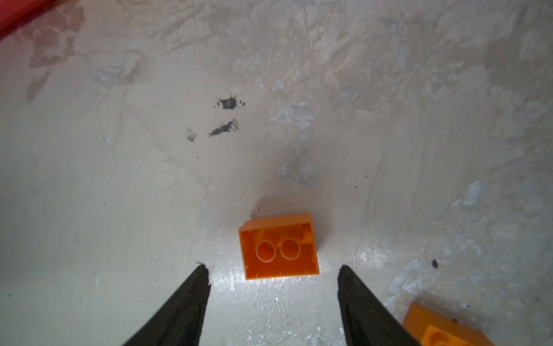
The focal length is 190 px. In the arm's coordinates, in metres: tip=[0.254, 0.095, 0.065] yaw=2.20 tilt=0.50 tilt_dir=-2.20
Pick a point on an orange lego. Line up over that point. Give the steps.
Orange lego: at (277, 240)
Where the gripper would land: (282, 255)
Error right in the picture ≈ -0.003 m
Error up in the picture ≈ 0.007 m
Picture right, in the arm's axes = (cos(yaw), sin(yaw)) = (cos(2.20), sin(2.20)) = (-0.589, 0.808)
Picture up, in the arm's axes = (-sin(yaw), cos(yaw)) = (-0.808, -0.589)
Move = error right × picture right + error up × picture up = -0.003 × (-0.589, 0.808) + 0.007 × (-0.808, -0.589) = (-0.004, -0.007) m
Target = tip + move = (0.254, 0.095) + (-0.004, -0.007) = (0.250, 0.088) m
Length of the move = √((-0.004)² + (-0.007)²) = 0.008 m
Already lined up (within 0.02 m)? 0.008 < 0.02, so yes
